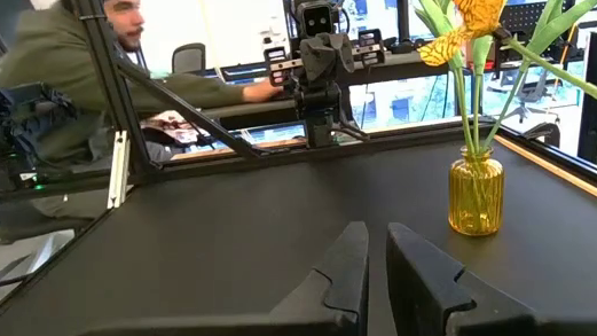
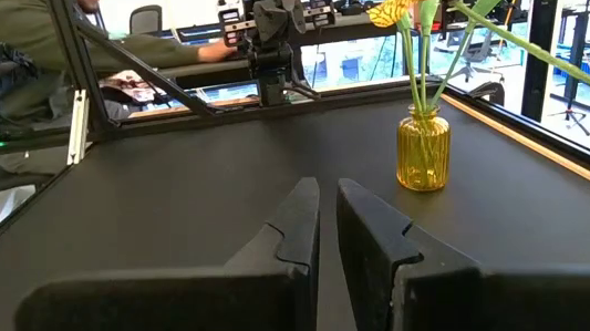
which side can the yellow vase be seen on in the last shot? Right
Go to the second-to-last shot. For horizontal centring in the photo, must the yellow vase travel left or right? Left
